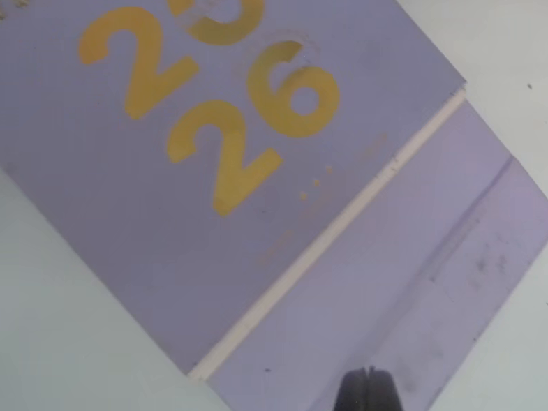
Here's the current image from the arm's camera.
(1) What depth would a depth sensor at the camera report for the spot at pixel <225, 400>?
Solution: 186 mm.
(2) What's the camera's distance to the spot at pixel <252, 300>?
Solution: 181 mm.
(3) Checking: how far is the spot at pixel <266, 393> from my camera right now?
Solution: 187 mm.
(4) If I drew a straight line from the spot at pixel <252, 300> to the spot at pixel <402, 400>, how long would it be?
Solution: 73 mm.
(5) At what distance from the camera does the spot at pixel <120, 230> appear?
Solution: 173 mm.
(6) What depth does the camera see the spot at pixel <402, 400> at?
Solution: 193 mm.
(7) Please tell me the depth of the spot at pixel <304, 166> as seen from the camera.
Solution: 182 mm.
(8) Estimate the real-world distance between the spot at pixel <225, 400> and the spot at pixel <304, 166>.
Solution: 83 mm.
